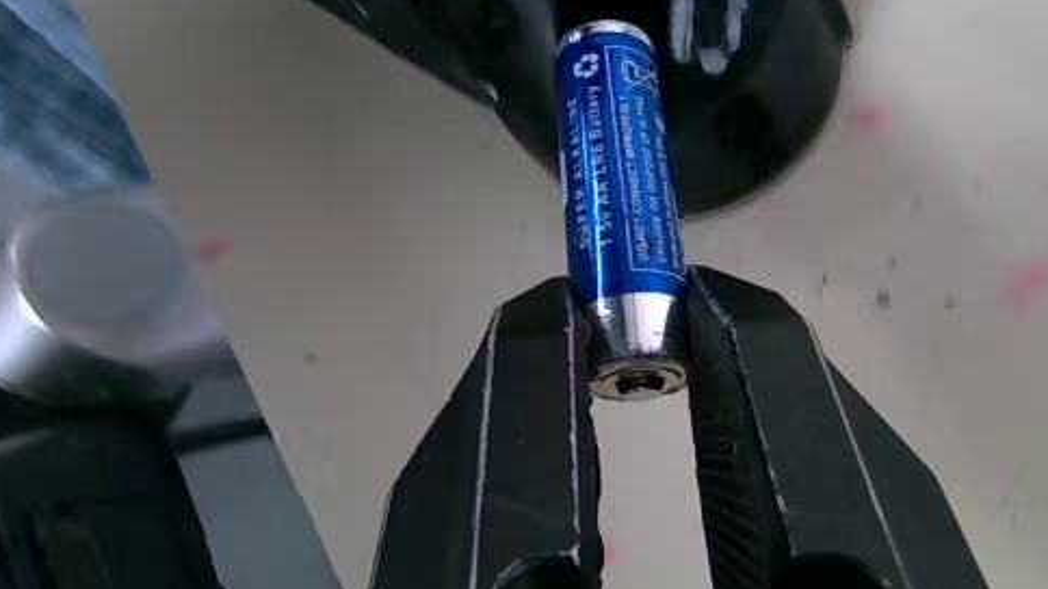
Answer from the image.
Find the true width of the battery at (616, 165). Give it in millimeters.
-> 14 millimeters.
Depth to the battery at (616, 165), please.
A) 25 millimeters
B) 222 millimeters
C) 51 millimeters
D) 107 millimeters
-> D
